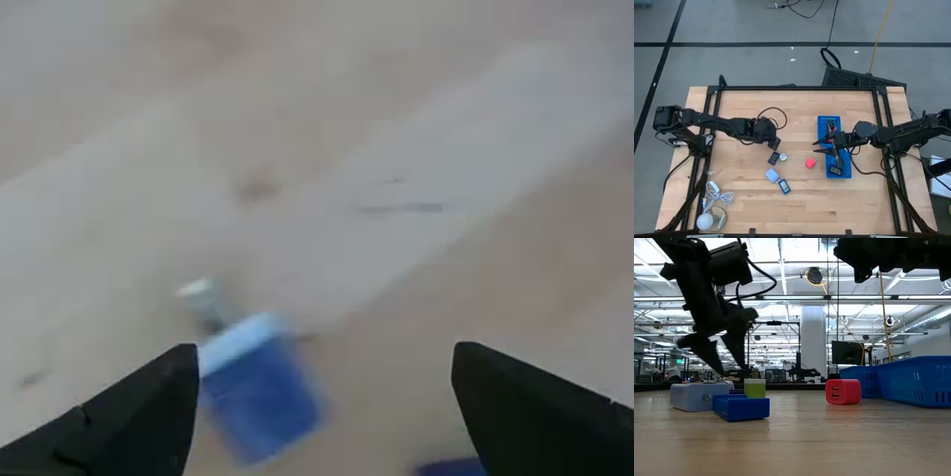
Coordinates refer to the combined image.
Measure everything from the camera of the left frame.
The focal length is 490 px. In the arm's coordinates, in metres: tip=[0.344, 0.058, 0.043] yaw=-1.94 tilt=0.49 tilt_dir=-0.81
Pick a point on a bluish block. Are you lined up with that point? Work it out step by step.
Bluish block: at (255, 393)
Where the gripper would land: (277, 346)
Gap right in the picture ≈ -0.009 m
Gap up in the picture ≈ -0.012 m
Picture right, in the arm's axes = (cos(yaw), sin(yaw)) = (cos(-1.94), sin(-1.94)) = (-0.361, -0.933)
Picture up, in the arm's axes = (-sin(yaw), cos(yaw)) = (0.933, -0.361)
Move = gap right * picture right + gap up * picture up = -0.009 * (-0.361, -0.933) + (-0.012) * (0.933, -0.361) = (-0.008, 0.013) m
New position = tip + move = (0.344, 0.058) + (-0.008, 0.013) = (0.336, 0.071) m
Distance to move = sqrt((-0.008)^2 + 0.013^2) = 0.015 m
Lined up (within 0.02 m)? 0.015 < 0.02, so yes
